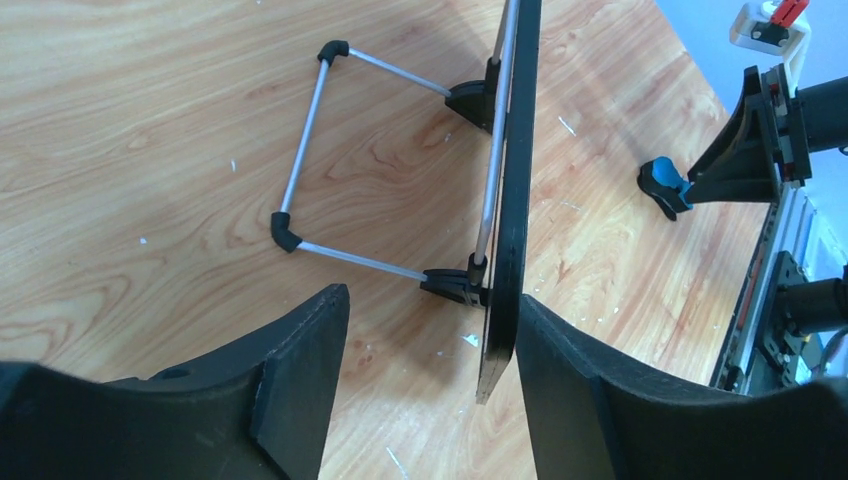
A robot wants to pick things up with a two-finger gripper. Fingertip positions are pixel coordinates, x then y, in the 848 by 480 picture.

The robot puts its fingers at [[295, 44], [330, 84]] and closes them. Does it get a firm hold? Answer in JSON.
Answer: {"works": false, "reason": "slips"}

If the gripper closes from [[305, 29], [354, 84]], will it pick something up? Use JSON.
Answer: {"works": true}

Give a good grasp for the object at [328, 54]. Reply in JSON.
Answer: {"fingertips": [[313, 36], [346, 76]]}

